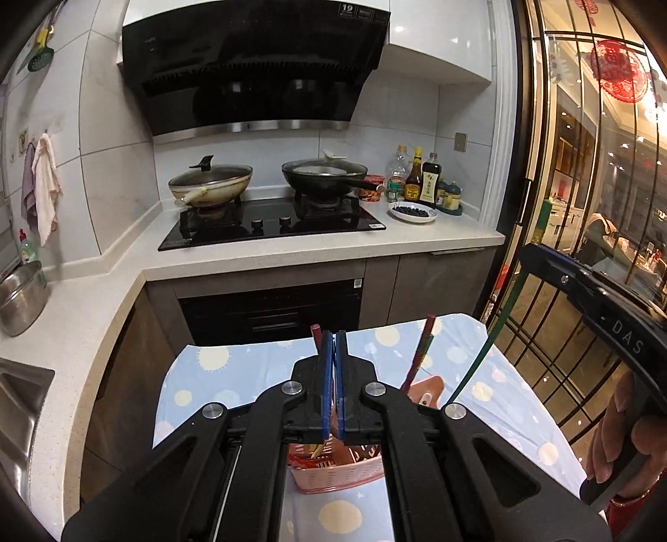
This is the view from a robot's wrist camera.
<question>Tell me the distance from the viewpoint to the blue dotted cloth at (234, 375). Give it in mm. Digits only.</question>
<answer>396</answer>
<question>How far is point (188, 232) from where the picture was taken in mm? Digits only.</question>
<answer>761</answer>
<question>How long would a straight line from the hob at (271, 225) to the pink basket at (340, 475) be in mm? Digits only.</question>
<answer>761</answer>
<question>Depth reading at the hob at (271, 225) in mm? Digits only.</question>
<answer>837</answer>
